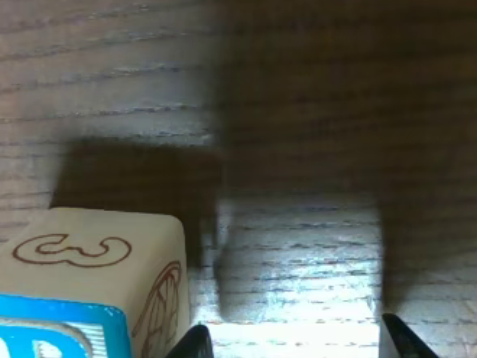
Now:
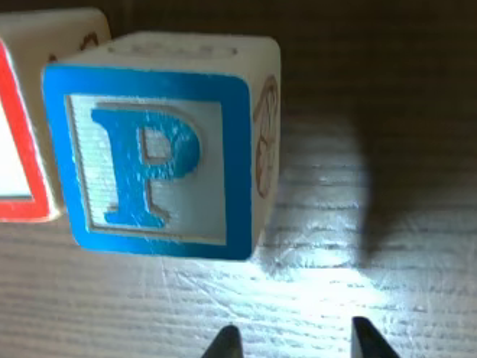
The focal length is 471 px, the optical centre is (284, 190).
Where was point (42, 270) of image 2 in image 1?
out of view
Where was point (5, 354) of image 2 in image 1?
out of view
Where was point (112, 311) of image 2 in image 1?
out of view
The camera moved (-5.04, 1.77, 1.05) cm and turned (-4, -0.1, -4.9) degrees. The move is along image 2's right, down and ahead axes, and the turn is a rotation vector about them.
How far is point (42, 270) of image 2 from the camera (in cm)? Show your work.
Same point in image 1: out of view, so can't triangulate
Estimated depth: about 11.9 cm
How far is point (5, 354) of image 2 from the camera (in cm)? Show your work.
Same point in image 1: out of view, so can't triangulate
Estimated depth: about 13.5 cm
